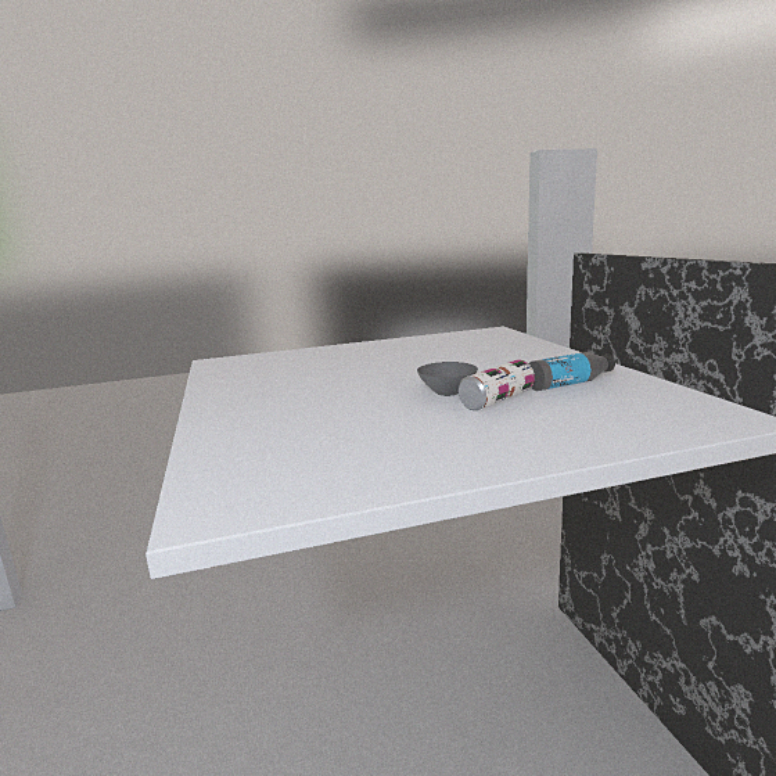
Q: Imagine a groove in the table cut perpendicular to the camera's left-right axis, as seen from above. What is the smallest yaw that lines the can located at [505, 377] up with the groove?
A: approximately 48 degrees
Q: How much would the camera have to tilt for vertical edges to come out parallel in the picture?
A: approximately 17 degrees
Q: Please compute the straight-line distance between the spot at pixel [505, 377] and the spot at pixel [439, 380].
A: approximately 10.1 cm
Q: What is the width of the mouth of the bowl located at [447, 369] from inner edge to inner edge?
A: approximately 9.7 cm
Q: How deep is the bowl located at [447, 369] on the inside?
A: approximately 3.4 cm
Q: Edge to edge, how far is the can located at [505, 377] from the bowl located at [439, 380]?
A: approximately 1.4 cm
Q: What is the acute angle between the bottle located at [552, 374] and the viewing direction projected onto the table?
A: approximately 68 degrees
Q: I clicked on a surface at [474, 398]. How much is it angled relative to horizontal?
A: approximately 89 degrees
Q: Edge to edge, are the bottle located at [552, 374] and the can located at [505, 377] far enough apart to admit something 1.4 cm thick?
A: no
